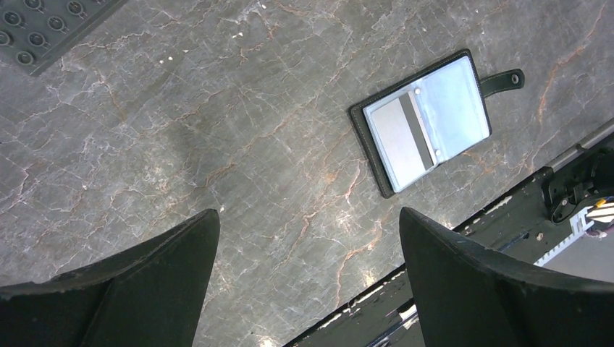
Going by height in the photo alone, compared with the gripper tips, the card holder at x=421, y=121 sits higher.
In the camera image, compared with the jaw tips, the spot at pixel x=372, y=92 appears higher.
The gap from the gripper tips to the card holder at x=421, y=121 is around 22 centimeters.
